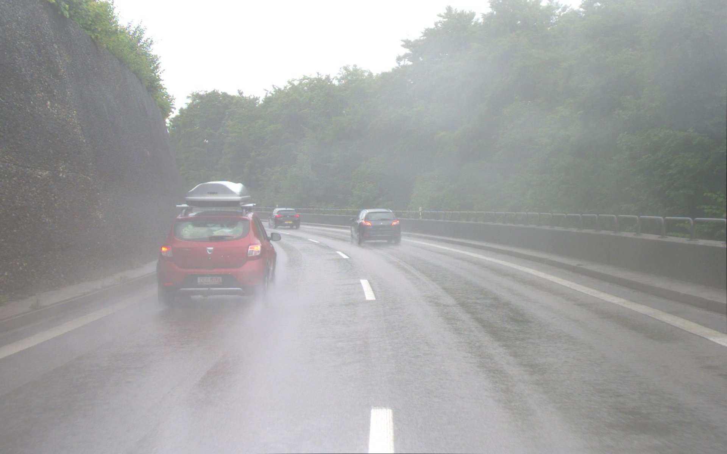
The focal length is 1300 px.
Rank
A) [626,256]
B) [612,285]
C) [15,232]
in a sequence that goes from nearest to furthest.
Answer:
[15,232] < [612,285] < [626,256]

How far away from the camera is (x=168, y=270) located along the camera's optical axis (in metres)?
18.8

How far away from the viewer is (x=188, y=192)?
62.3 ft

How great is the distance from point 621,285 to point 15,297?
11.7m

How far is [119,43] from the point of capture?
36748 millimetres

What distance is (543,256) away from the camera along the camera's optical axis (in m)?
35.4

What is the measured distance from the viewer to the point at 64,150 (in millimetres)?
25435

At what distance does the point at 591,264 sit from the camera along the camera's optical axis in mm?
29291

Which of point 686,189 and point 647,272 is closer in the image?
point 647,272

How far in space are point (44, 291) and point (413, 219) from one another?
32469 millimetres

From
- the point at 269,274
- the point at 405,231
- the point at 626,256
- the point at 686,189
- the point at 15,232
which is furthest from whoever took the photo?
the point at 405,231

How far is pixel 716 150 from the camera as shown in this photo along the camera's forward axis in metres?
39.0

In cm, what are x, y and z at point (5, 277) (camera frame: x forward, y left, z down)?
(1891, 518, 80)

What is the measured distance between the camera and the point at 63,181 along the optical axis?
24658 mm

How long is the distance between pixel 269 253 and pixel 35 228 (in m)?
4.86

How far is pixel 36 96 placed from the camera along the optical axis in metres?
24.5

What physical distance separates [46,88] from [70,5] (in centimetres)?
555

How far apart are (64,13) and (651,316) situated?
17443 millimetres

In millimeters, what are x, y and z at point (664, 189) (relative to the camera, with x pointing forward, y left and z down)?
(42747, -9990, -1089)

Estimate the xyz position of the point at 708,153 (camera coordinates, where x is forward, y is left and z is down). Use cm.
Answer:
(3829, -1024, -201)

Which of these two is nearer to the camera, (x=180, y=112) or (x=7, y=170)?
(x=7, y=170)

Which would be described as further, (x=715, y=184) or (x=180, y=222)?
(x=715, y=184)

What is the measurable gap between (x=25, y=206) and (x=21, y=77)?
3.76 m
